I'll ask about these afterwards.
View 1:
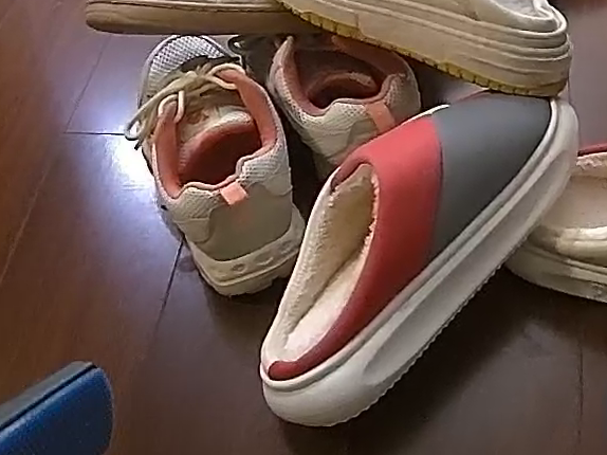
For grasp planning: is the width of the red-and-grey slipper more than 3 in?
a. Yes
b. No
a.
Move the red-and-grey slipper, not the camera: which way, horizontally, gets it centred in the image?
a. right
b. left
b.
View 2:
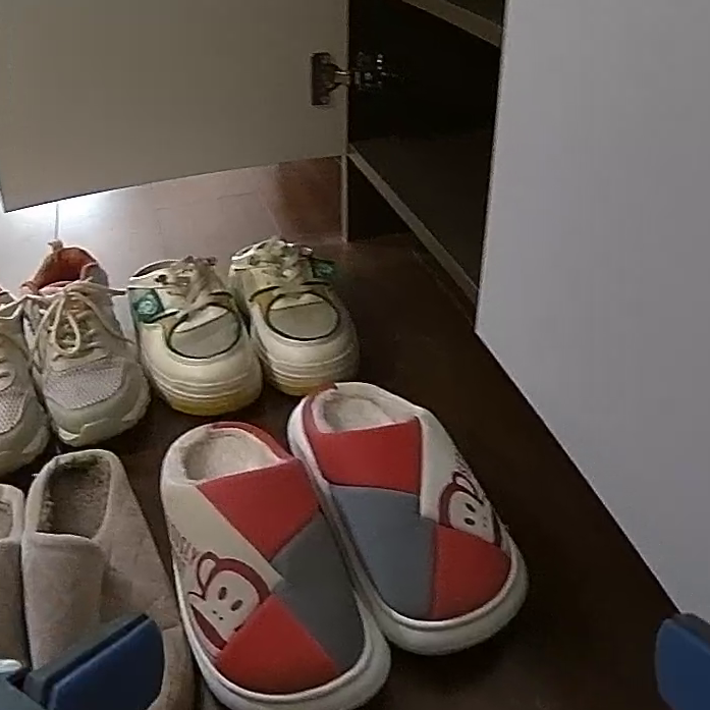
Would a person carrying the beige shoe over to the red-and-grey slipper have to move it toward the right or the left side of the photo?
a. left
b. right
b.
